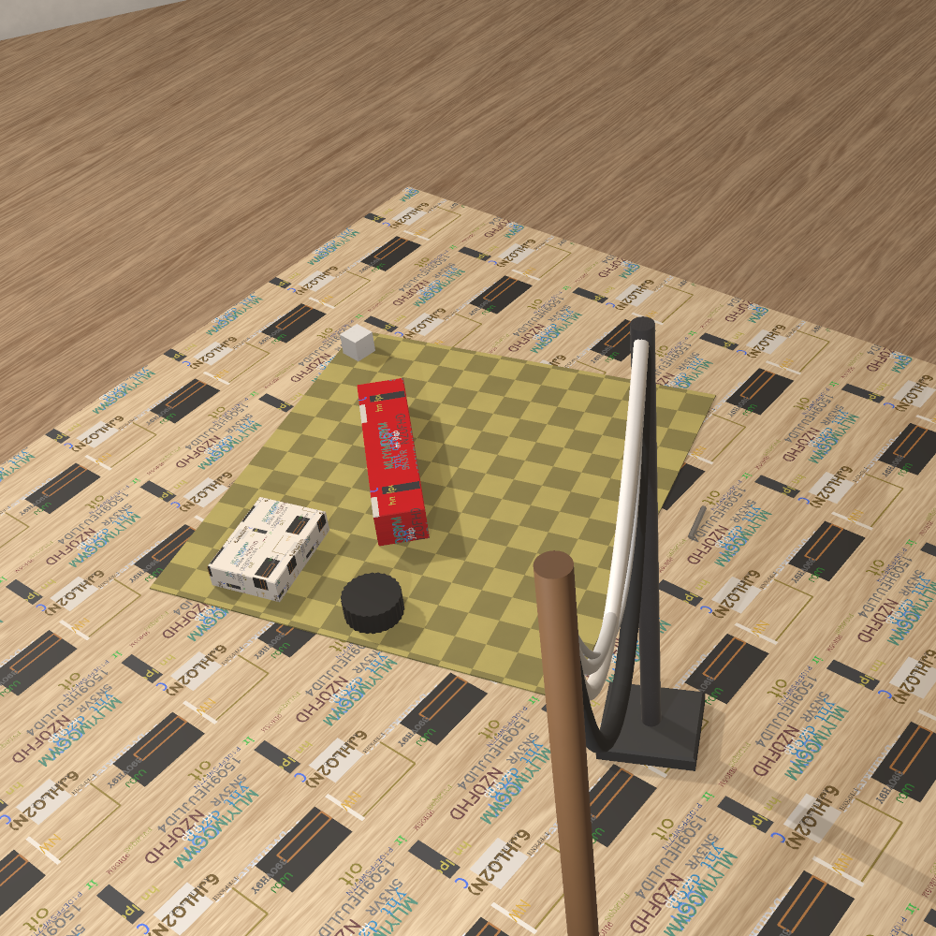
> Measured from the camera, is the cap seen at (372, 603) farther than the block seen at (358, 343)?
Nope.
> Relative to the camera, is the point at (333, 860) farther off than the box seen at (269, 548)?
Nope.
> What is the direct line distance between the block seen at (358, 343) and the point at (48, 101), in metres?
2.40
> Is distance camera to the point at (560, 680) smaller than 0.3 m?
Nope.
